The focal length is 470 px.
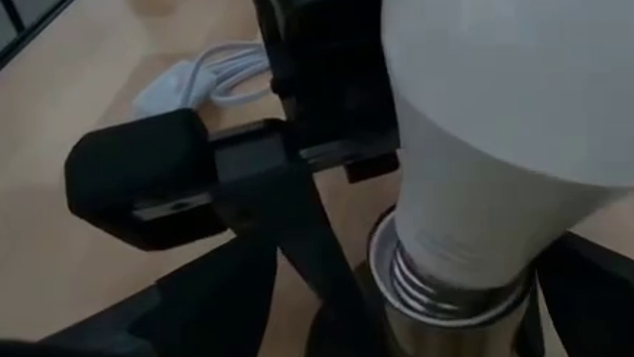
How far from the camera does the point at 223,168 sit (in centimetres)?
15.5

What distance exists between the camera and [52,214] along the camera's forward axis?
260 mm

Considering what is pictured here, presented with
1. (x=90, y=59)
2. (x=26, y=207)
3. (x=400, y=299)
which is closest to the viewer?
(x=400, y=299)

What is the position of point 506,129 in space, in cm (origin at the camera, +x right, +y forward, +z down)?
(2.2, 5.4, -0.6)

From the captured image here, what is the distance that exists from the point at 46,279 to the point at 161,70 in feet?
0.554

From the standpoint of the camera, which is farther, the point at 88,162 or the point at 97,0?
the point at 97,0

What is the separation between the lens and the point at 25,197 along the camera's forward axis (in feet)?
0.896

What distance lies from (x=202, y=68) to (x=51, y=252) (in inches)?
5.14

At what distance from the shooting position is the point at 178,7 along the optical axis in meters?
0.412

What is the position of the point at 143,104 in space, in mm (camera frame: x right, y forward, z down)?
(-98, 276, -42)

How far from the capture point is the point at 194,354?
0.071 meters

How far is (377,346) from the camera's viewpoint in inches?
6.10

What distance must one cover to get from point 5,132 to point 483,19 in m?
0.350

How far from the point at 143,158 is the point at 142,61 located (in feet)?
0.794

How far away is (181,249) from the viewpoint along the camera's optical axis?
0.229 metres

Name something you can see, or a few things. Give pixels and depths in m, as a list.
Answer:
- white lightbulb [574,49]: 0.048 m

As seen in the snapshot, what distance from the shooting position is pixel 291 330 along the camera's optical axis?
0.630 ft

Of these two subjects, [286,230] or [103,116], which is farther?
[103,116]
